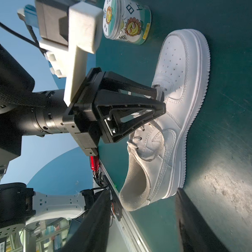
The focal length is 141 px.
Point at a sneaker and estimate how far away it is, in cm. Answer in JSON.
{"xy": [177, 109], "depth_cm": 20.2}
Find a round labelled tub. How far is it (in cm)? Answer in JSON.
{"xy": [125, 21], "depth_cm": 28.6}
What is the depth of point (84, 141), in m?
0.149
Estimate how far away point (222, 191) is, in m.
0.207
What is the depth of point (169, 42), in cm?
20.4
